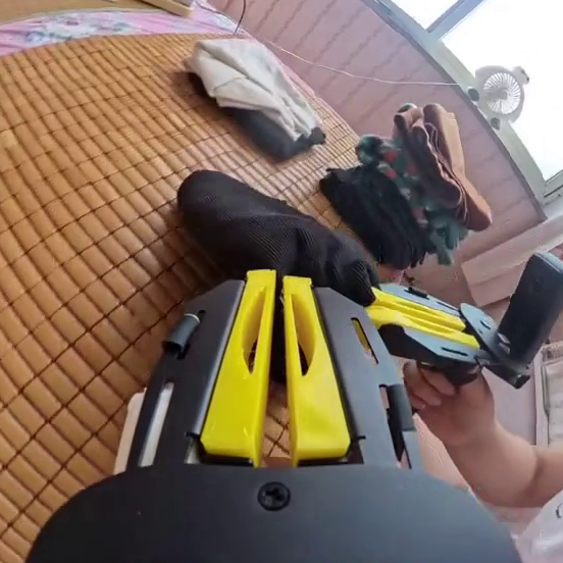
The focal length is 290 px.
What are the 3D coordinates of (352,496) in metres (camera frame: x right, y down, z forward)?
(0.014, 0.042, 0.047)

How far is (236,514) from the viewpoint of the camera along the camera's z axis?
0.044 meters

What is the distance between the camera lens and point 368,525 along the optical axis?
0.041 m

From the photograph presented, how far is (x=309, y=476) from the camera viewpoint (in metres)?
0.051

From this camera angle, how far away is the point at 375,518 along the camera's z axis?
0.140 ft

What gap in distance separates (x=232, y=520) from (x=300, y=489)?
15mm

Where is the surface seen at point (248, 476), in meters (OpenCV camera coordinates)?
(-0.007, 0.040, 0.051)

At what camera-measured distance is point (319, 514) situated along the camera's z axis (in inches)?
1.75

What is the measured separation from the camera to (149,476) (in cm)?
4.9

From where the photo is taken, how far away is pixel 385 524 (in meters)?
0.041

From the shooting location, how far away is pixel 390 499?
0.046m

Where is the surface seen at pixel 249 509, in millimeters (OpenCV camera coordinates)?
(-6, 43, 45)

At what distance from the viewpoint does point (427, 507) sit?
43 mm

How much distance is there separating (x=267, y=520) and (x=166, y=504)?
0.020m
